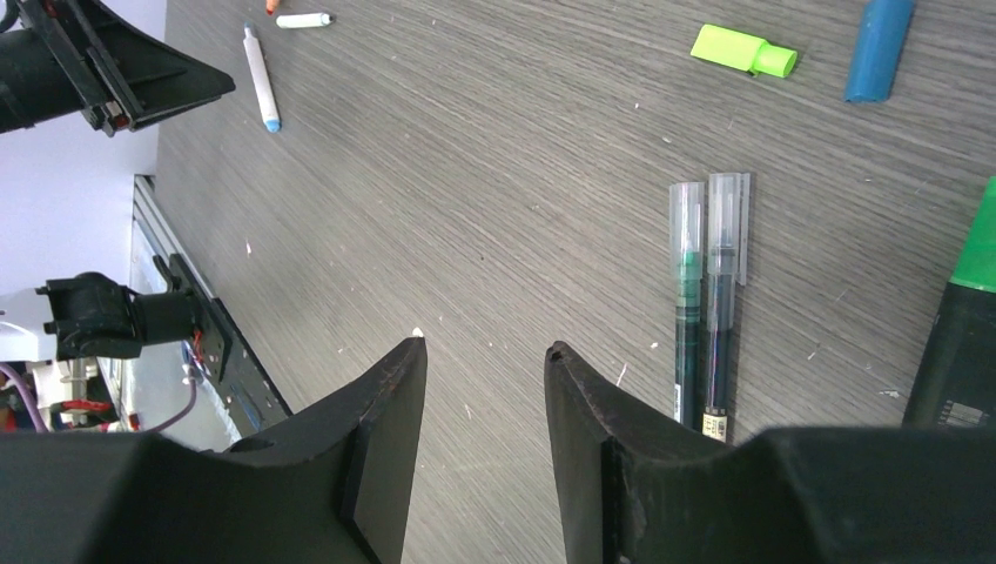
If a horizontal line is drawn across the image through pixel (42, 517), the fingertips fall above it.
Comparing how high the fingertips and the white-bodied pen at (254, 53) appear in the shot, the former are lower.
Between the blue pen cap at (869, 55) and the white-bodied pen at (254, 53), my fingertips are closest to the blue pen cap.
